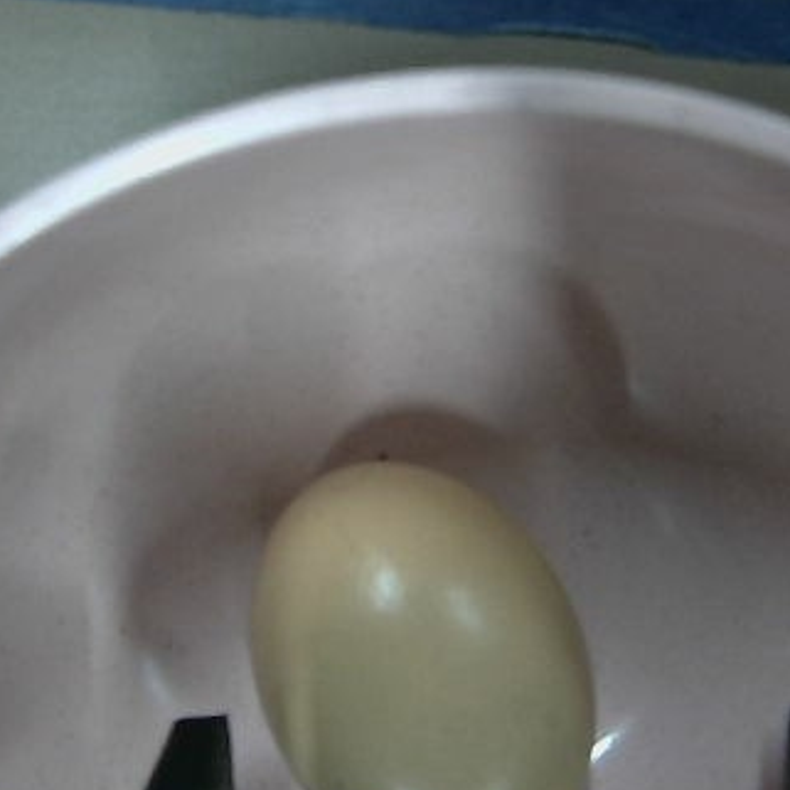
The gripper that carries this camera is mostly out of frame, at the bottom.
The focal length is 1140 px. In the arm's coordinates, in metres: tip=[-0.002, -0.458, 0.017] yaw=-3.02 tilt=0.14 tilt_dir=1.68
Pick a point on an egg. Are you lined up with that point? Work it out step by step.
Egg: at (417, 638)
Going straight down, the gripper lands at: (503, 761)
Offset right in the picture ≈ -0.012 m
Offset up in the picture ≈ 0.028 m
Picture right, in the arm's axes = (cos(yaw), sin(yaw)) = (cos(-3.02), sin(-3.02)) = (-0.993, -0.121)
Picture up, in the arm's axes = (-sin(yaw), cos(yaw)) = (0.121, -0.993)
Move = offset right × picture right + offset up × picture up = -0.012 × (-0.993, -0.121) + 0.028 × (0.121, -0.993) = (0.015, -0.026) m
Goal = tip + move = (-0.002, -0.458) + (0.015, -0.026) = (0.013, -0.484) m
Length of the move = √(0.015² + (-0.026)²) = 0.030 m
Lined up (within 0.02 m)? 0.030 ≥ 0.02, so no
